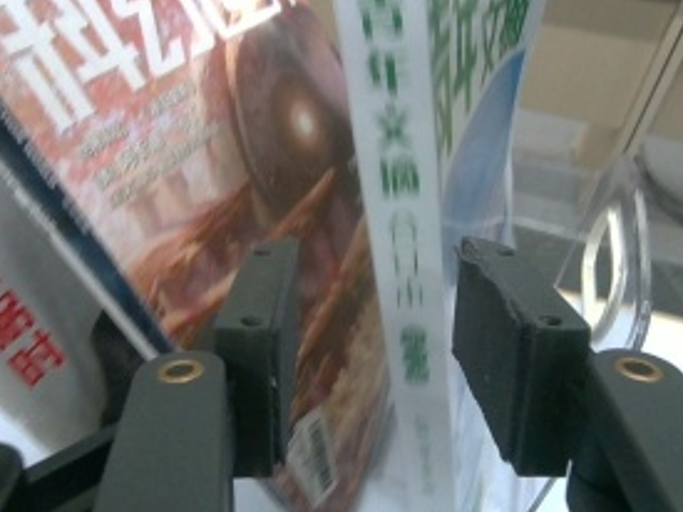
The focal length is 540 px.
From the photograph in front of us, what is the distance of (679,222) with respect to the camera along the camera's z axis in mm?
1653

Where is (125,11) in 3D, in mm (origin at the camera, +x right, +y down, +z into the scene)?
(-73, -83, 178)

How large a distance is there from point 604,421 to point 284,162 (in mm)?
193

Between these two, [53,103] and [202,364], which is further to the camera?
[53,103]

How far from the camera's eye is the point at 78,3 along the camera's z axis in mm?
162

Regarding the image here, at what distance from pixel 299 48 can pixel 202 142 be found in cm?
8.9

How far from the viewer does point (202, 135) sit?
0.201m

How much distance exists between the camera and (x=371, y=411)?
284mm

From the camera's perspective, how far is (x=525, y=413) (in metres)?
0.077

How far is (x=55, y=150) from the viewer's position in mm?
153

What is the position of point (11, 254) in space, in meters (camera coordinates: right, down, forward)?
(-0.126, -0.001, 0.202)

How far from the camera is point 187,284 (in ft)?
0.622

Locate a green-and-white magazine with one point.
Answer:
[401, 195]

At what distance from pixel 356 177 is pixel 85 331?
0.150 meters

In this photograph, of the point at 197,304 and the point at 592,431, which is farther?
the point at 197,304

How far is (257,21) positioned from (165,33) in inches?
2.28

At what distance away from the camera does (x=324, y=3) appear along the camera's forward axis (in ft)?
4.495

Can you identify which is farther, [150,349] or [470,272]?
[150,349]

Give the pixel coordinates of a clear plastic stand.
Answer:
[619, 254]
